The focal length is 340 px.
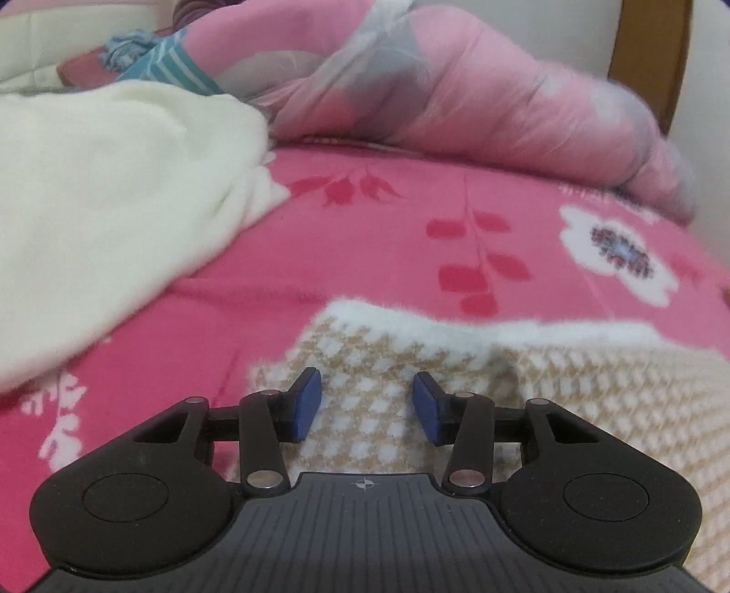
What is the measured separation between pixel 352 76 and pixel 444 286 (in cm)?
32.7

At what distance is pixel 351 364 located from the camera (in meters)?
0.13

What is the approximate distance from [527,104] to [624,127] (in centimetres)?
28.2

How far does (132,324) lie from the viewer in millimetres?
169

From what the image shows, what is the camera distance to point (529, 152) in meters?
0.49

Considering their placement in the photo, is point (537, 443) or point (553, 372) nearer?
point (537, 443)

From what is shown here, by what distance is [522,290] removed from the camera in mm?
277

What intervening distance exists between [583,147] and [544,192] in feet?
0.47

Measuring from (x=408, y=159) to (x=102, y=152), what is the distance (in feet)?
1.34

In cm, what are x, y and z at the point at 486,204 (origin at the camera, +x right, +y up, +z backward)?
(15.2, 12.1, -40.5)

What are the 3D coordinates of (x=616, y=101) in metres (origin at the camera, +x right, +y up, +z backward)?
(0.531, 0.423, -0.489)

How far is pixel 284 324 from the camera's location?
19.2 cm

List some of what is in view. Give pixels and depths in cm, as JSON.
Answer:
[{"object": "cream fleece cloth", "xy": [114, 205], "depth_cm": 19.7}, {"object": "beige-and-white checked knit garment", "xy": [570, 388], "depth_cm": 11.7}]

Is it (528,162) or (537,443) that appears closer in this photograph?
(537,443)

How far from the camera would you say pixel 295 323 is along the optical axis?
19.4 cm

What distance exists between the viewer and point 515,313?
251 millimetres

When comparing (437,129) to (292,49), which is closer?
(292,49)

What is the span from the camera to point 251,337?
7.08 inches
